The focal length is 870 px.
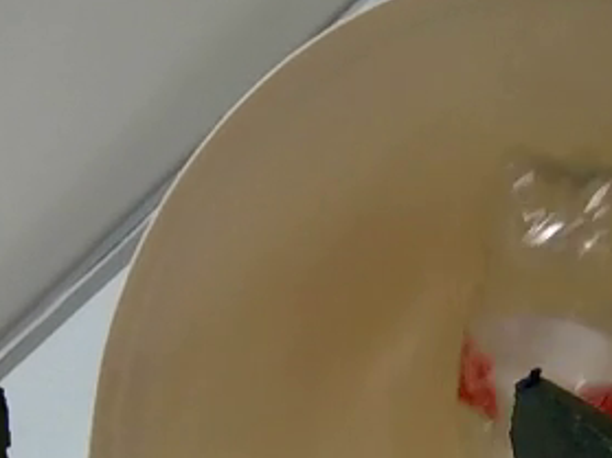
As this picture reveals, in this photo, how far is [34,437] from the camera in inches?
25.51

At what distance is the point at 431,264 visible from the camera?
1.146 ft

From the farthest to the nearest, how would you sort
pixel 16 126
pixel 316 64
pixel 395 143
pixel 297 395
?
1. pixel 16 126
2. pixel 297 395
3. pixel 395 143
4. pixel 316 64

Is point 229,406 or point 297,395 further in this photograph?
point 297,395

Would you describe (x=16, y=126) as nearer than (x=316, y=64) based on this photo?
No

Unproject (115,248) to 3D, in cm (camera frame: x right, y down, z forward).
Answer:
(-14.9, 1.6, 67.4)

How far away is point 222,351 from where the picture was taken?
299 millimetres

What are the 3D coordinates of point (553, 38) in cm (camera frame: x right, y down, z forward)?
(7.1, -5.5, 25.4)

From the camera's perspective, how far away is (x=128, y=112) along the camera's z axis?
0.620 metres

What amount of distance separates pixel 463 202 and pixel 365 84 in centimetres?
7.7

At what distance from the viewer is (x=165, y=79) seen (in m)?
0.614

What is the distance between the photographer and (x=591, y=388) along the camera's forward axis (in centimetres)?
31.4

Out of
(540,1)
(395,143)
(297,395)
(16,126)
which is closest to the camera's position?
(540,1)

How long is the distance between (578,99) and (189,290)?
0.139 meters

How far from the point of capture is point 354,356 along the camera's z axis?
0.346 meters

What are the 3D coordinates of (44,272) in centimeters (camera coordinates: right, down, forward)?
(-21.4, 3.6, 70.4)

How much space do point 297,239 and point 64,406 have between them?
0.398m

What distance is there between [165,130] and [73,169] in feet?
0.242

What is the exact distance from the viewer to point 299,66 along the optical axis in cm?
26.6

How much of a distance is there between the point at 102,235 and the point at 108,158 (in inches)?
3.04

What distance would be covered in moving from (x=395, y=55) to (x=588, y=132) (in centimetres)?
7.4

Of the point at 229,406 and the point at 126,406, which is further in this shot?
the point at 229,406

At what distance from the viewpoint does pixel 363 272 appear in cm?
33.3
